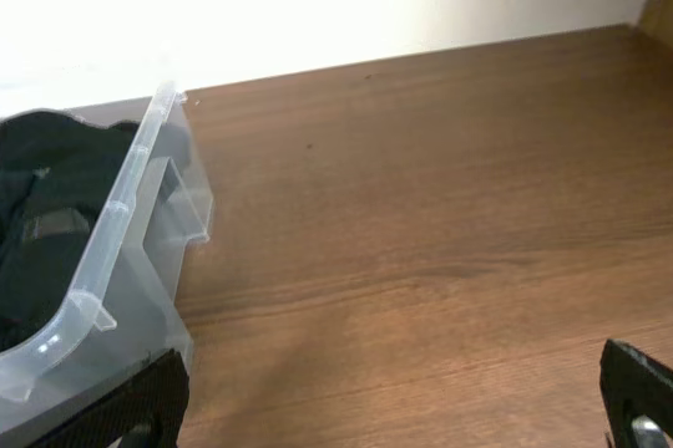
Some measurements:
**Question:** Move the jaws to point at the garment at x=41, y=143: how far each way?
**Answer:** 0.233 metres left, 0.006 metres up

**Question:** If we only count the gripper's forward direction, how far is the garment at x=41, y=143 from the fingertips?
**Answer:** 0.200 metres

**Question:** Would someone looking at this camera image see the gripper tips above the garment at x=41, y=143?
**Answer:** no

